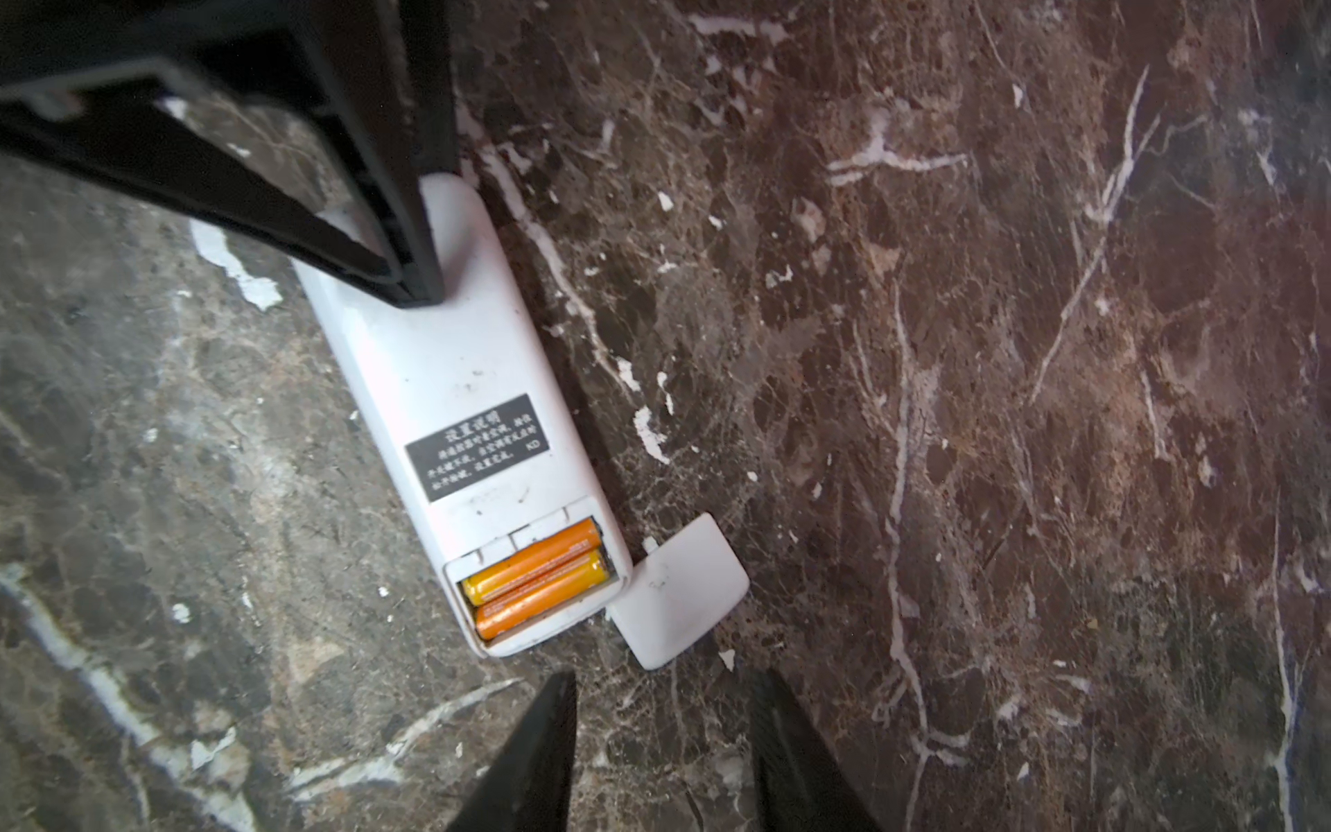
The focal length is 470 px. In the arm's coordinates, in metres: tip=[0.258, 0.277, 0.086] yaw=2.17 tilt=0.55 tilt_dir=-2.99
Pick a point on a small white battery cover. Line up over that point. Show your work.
Small white battery cover: at (690, 582)
Where the gripper would land: (607, 602)
Gap right in the image ≈ 0.031 m
Gap up in the image ≈ 0.002 m
Image right, in the arm's axes = (cos(yaw), sin(yaw)) = (cos(2.17), sin(2.17)) = (-0.564, 0.826)
Image up, in the arm's axes = (-sin(yaw), cos(yaw)) = (-0.826, -0.564)
Move = gap right × image right + gap up × image up = 0.031 × (-0.564, 0.826) + 0.002 × (-0.826, -0.564) = (-0.019, 0.024) m
New position = tip + move = (0.258, 0.277) + (-0.019, 0.024) = (0.239, 0.301) m
Length of the move = √((-0.019)² + 0.024²) = 0.031 m
Lined up to begin with (within 0.02 m)? 0.031 ≥ 0.02, so no
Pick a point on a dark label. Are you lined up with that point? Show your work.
Dark label: at (492, 440)
Where the gripper would land: (607, 602)
Gap right in the image ≈ -0.035 m
Gap up in the image ≈ 0.049 m
Image right, in the arm's axes = (cos(yaw), sin(yaw)) = (cos(2.17), sin(2.17)) = (-0.564, 0.826)
Image up, in the arm's axes = (-sin(yaw), cos(yaw)) = (-0.826, -0.564)
Move = gap right × image right + gap up × image up = -0.035 × (-0.564, 0.826) + 0.049 × (-0.826, -0.564) = (-0.021, -0.057) m
New position = tip + move = (0.258, 0.277) + (-0.021, -0.057) = (0.237, 0.220) m
Length of the move = √((-0.021)² + (-0.057)²) = 0.061 m
Lined up (within 0.02 m)? 0.061 ≥ 0.02, so no
